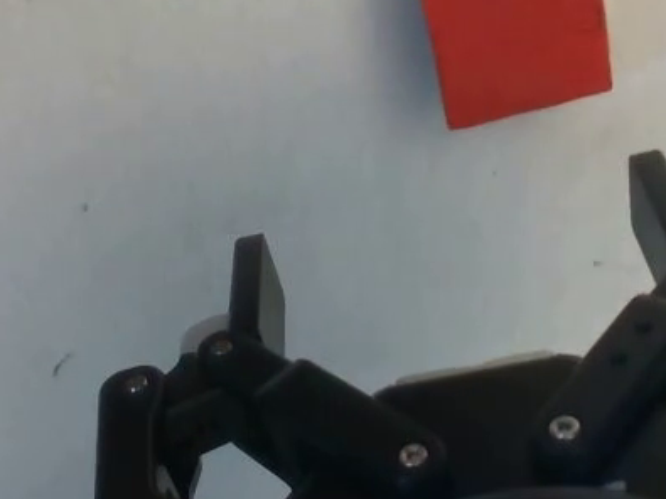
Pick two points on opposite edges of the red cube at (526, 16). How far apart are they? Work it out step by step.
Actual size ≈ 4.8 cm
Edge pixels: (428, 35), (602, 2)
Apparent size = √((602 - 428)² + (35 - 2)²) = 177 px
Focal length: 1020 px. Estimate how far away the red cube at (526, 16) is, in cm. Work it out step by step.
Distance from the camera = focal length × actual size / apparent size = 1020 × 4.8 / 177 = 27.7 cm
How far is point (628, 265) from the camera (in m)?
0.399
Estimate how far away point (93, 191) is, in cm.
38.0
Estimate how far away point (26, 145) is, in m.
0.369
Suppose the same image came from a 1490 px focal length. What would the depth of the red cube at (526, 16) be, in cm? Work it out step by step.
Distance from the camera = focal length × actual size / apparent size = 1490 × 4.8 / 177 = 40.4 cm
